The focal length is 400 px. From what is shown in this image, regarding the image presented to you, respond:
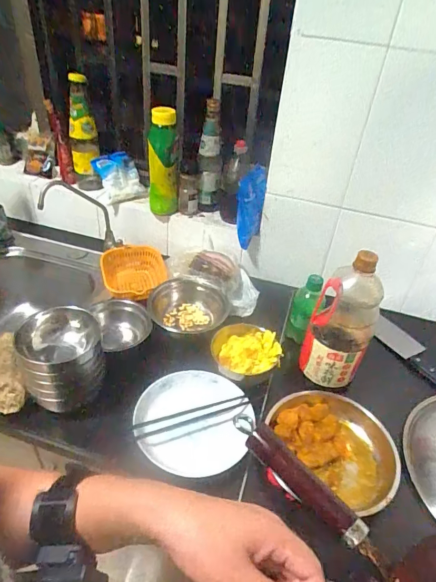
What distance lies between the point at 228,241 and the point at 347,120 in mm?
389

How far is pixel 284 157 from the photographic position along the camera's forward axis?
2.800ft

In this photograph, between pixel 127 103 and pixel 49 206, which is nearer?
pixel 127 103

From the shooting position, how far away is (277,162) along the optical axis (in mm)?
866

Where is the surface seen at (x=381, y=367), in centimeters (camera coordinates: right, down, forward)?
(35.4, 16.6, 87.5)

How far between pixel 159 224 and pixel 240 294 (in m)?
0.285

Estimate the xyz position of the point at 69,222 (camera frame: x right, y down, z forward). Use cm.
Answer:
(-42.6, -19.7, 116.0)

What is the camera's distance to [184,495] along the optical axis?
317 millimetres

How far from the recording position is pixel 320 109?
921 mm

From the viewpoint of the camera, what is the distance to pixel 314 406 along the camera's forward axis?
0.721m

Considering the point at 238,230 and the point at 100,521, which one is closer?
the point at 100,521

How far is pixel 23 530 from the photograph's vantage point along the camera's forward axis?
12.34 inches

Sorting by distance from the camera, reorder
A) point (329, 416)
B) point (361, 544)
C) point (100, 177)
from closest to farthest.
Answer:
point (361, 544)
point (329, 416)
point (100, 177)

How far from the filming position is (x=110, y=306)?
839 mm

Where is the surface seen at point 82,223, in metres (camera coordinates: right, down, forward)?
(-0.384, -0.191, 1.151)

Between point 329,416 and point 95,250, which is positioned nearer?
point 329,416

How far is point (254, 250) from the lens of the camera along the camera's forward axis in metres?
1.010

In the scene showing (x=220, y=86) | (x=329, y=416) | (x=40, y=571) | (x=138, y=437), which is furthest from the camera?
(x=220, y=86)

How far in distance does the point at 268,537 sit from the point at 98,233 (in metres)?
1.006

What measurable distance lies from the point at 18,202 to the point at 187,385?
30.99 inches

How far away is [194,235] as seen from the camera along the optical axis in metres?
1.028

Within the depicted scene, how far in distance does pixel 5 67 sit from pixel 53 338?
77.8 cm

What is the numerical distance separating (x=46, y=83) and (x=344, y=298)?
89.1 centimetres
